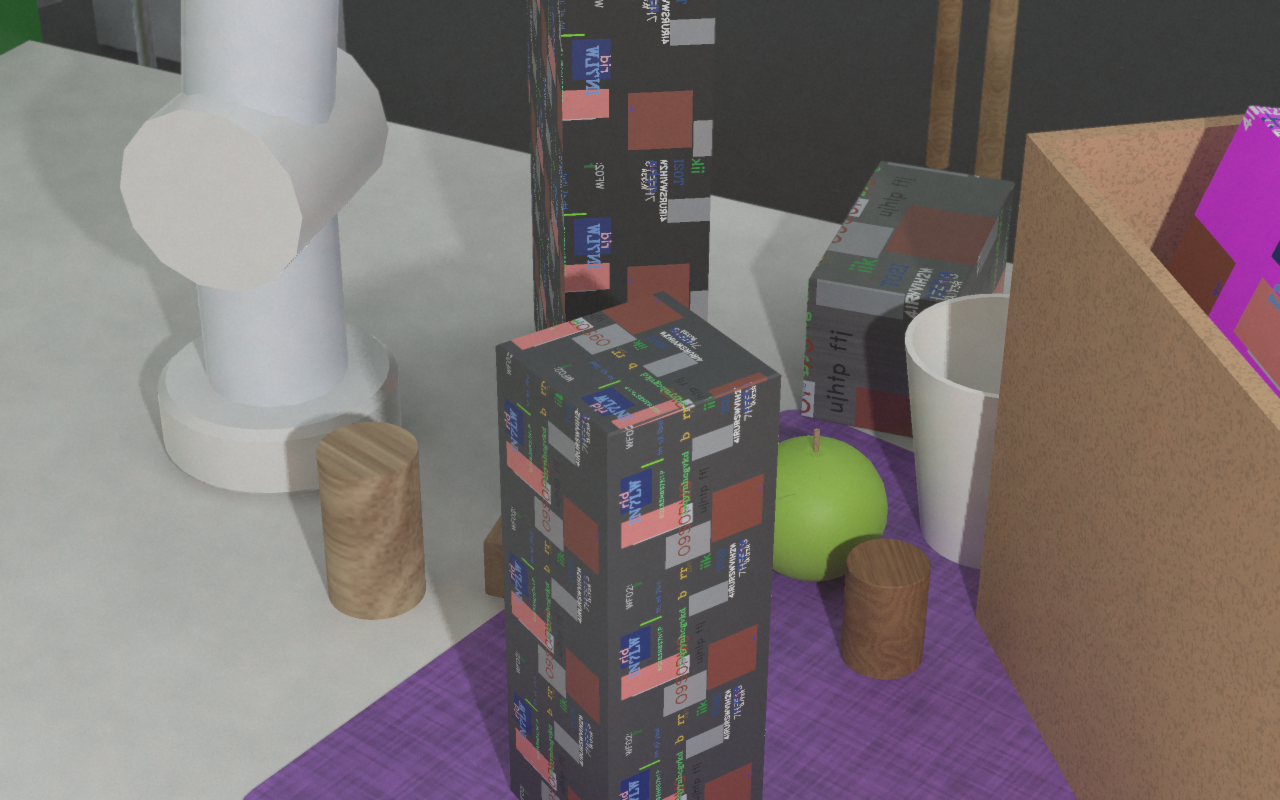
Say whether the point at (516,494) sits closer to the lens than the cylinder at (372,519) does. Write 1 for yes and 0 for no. 1
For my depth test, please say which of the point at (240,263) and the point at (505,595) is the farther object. The point at (240,263)
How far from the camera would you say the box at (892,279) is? About 101.1 cm
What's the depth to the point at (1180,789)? About 73.2 cm
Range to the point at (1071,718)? About 82.3 cm
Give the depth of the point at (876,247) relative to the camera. About 103.8 cm
